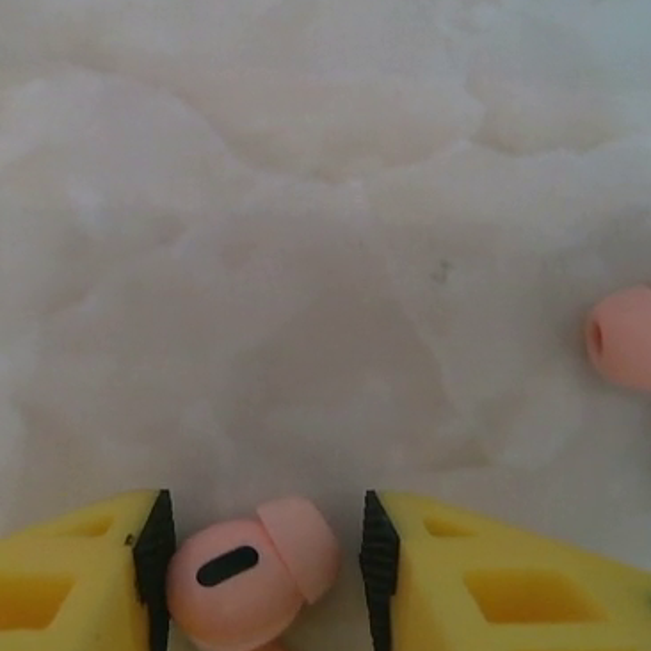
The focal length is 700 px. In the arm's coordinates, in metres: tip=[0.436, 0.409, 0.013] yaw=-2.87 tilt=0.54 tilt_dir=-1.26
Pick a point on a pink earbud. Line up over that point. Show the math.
Pink earbud: pixel (244, 575)
Going straight down, the gripper lands at: (271, 526)
Gap right in the picture ≈ -0.003 m
Gap up in the picture ≈ -0.003 m
Picture right, in the arm's axes = (cos(yaw), sin(yaw)) = (cos(-2.87), sin(-2.87)) = (-0.963, -0.268)
Picture up, in the arm's axes = (-sin(yaw), cos(yaw)) = (0.268, -0.963)
Move = gap right × picture right + gap up × picture up = -0.003 × (-0.963, -0.268) + (-0.003) × (0.268, -0.963) = (0.002, 0.004) m
Goal = tip + move = (0.436, 0.409) + (0.002, 0.004) = (0.438, 0.413) m
Distance to move = √(0.002² + 0.004²) = 0.004 m
Lined up already (within 0.02 m)? 0.004 < 0.02, so yes
